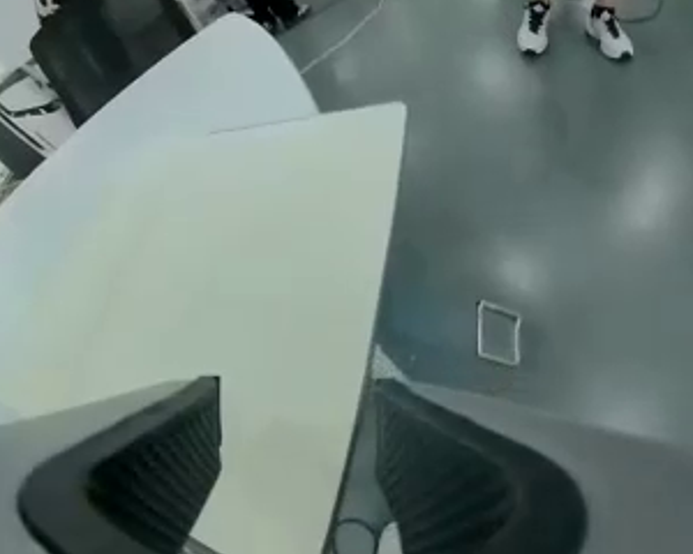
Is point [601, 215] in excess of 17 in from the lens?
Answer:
yes
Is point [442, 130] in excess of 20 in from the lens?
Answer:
yes
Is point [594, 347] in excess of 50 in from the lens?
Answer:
no
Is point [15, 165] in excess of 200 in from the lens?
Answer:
no
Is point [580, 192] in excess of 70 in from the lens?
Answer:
no
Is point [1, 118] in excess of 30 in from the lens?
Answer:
yes
